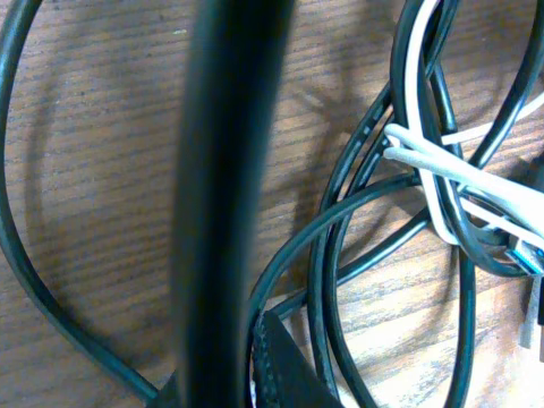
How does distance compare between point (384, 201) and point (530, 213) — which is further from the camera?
point (384, 201)

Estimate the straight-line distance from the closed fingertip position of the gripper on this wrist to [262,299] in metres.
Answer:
0.01

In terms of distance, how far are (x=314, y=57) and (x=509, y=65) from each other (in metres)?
0.08

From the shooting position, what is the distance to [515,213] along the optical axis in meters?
0.10

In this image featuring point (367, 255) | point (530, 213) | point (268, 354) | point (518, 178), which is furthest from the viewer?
point (518, 178)

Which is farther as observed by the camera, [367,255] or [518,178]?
[518,178]

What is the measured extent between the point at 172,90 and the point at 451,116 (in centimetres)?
9.5

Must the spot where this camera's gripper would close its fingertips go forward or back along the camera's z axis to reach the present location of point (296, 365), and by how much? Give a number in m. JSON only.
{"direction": "back", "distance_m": 0.027}

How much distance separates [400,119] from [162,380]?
100mm

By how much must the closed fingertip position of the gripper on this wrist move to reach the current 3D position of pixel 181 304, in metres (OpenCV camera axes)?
(-0.018, -0.004, 0.014)

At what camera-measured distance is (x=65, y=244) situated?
0.334 ft

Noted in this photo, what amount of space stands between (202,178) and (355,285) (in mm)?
61

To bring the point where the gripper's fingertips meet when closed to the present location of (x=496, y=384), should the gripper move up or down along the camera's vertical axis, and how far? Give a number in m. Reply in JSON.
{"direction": "down", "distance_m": 0.030}

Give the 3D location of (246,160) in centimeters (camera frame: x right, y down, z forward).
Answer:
(-0.8, -1.4, 11.8)

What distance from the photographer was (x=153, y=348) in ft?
0.35

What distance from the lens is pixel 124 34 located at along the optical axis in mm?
112

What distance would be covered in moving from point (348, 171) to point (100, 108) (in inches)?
3.21

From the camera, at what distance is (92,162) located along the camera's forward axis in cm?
10.6

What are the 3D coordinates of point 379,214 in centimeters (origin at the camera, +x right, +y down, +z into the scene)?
(3.6, 0.4, 12.9)

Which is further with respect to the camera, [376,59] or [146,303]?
[376,59]

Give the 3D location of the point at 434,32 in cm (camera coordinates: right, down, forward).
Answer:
(4.5, -4.7, 10.5)

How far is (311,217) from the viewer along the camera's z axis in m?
0.12

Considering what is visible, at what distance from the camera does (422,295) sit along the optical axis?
0.13 metres

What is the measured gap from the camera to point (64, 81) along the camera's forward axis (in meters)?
0.11

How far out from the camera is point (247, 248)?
4.52 inches

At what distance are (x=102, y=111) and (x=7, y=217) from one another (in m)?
0.04

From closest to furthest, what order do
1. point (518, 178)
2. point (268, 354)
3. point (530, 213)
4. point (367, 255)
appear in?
point (268, 354) → point (530, 213) → point (367, 255) → point (518, 178)
